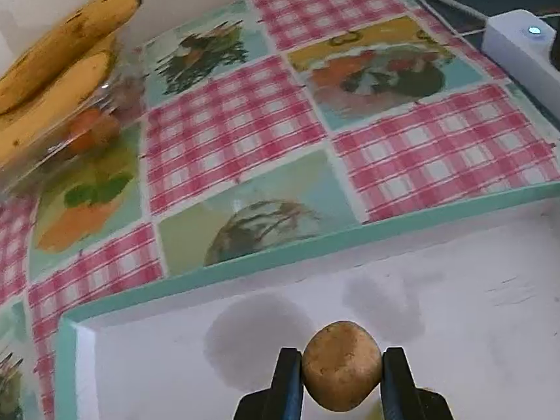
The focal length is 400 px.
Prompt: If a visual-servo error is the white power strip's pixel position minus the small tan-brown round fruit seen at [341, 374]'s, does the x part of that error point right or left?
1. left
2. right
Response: 2

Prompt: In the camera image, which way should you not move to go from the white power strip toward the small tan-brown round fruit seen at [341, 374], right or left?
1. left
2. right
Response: 2

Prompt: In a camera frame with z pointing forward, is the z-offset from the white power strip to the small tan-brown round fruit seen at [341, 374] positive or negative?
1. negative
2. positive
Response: 1

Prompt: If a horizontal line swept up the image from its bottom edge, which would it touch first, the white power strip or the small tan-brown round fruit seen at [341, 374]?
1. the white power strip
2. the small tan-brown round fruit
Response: 2

